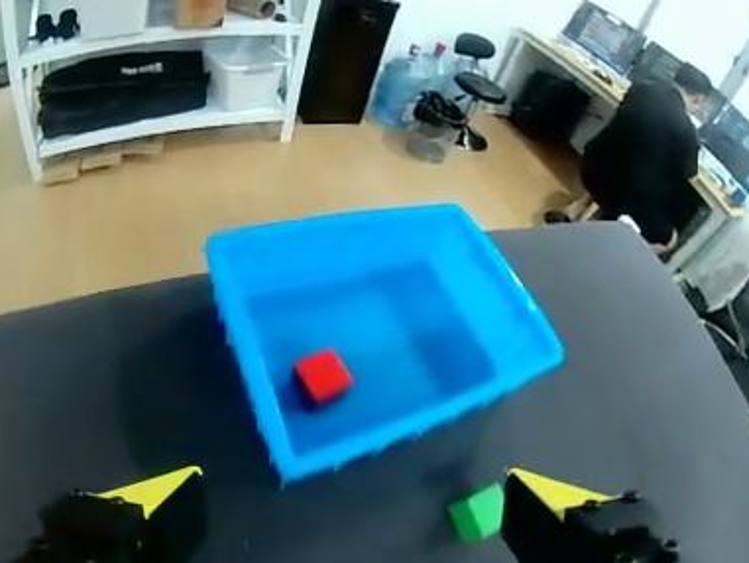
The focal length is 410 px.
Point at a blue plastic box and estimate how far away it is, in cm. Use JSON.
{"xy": [409, 294], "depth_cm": 37.0}
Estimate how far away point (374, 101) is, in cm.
192.3
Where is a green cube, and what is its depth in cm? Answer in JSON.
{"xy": [476, 516], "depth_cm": 24.3}
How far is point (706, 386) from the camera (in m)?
0.437
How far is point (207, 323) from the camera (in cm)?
31.0
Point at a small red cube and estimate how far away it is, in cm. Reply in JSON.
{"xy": [323, 378], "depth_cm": 26.9}
